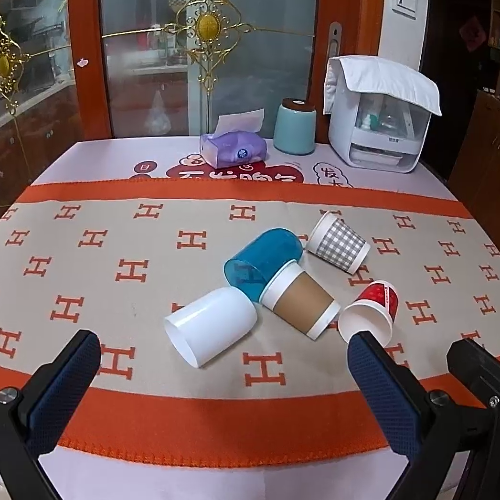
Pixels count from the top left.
In the OpenGL convention, where the camera looks down the negative z axis, which object has a z value nearer to zero, the teal canister at x=295, y=125 or the blue plastic cup at x=263, y=261?
A) the blue plastic cup
B) the teal canister

A)

If the blue plastic cup at x=263, y=261 drifted to the right in the image, would it gain clearance from the grey checked paper cup at x=340, y=243?
A) no
B) yes

A)

To help someone find the white plastic cup at x=209, y=325, should I tell them to look left of the grey checked paper cup at x=340, y=243 in the image?
A) yes
B) no

A)

Subtracting the camera distance of the blue plastic cup at x=263, y=261 from that of the teal canister at x=295, y=125, is the result positive or negative?
A) negative
B) positive

B)

Cutting a strip off one side of this photo to lose the red paper cup at x=370, y=311 but keep the blue plastic cup at x=263, y=261, which side should I cut, left or right?
A) right
B) left

A)

After applying np.flipud to the image, which would appear lower, the grey checked paper cup at x=340, y=243 or the purple tissue pack at x=234, y=148?
A) the grey checked paper cup
B) the purple tissue pack

B)

